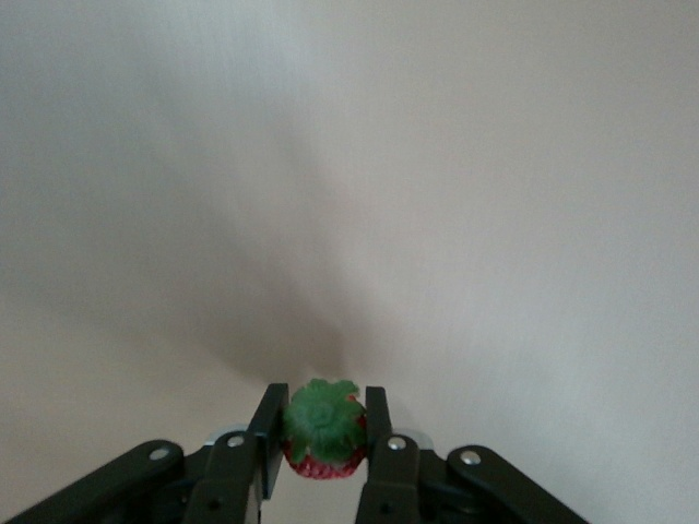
Looking at the picture, what's the actual width of the small red strawberry? A rough figure will do.

About 3cm

